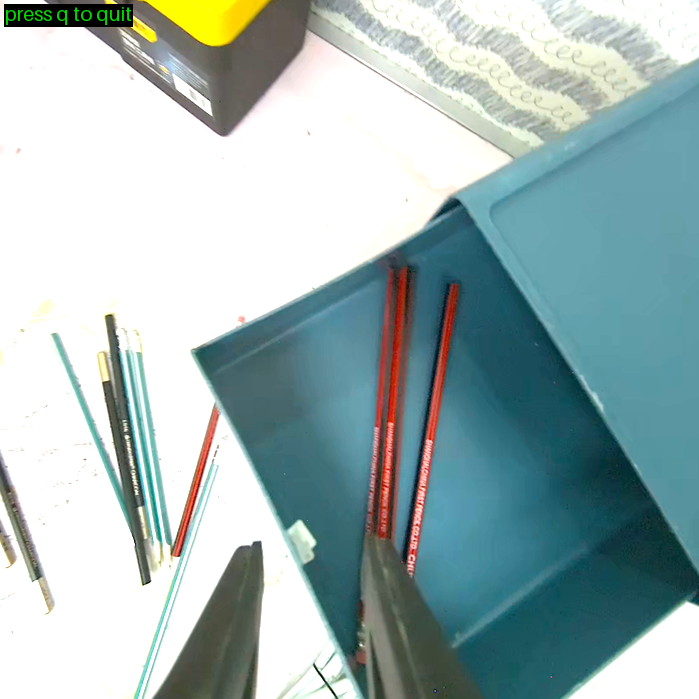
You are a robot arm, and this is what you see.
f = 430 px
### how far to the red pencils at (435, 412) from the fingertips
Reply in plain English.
About 15.6 centimetres straight-line.

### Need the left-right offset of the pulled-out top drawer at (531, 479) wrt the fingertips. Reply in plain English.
Roughly 12.2 centimetres right.

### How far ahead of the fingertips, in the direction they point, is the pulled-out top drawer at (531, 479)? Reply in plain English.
11.5 centimetres from the fingertips.

